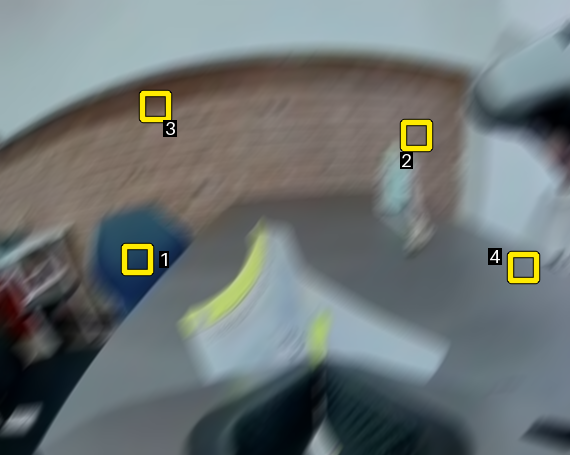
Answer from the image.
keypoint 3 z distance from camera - 118.3 centimeters.
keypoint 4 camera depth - 31.3 centimeters.
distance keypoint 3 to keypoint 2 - 151.0 centimeters.
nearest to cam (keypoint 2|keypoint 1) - Keypoint 1.
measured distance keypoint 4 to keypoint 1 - 138.1 centimeters.
